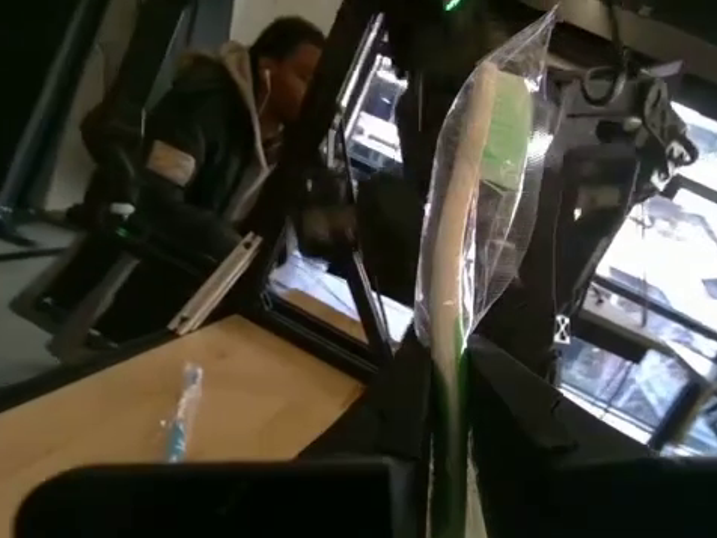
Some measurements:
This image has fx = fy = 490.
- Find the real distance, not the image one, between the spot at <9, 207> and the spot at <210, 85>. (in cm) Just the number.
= 150.9
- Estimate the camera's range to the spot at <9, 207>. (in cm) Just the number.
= 214.7
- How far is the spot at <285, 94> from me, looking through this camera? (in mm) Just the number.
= 1260
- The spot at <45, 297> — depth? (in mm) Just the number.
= 1187
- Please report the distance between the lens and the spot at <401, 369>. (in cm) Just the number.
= 8.5
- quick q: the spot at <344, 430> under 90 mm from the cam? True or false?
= true
